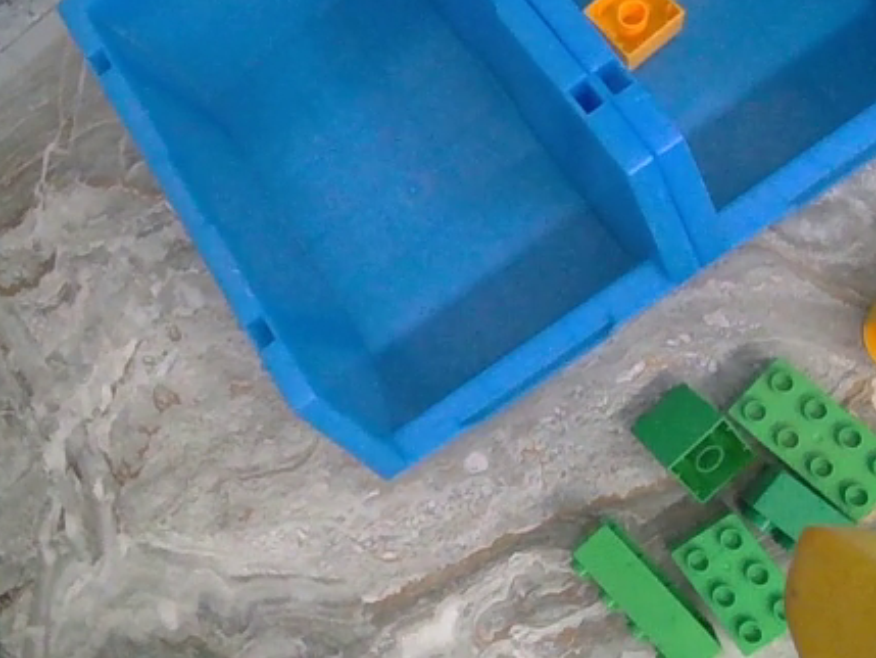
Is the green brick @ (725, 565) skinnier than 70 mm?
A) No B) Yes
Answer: B)
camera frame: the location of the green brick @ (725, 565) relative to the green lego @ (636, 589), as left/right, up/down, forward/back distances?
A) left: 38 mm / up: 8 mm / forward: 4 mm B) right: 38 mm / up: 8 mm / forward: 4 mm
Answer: B)
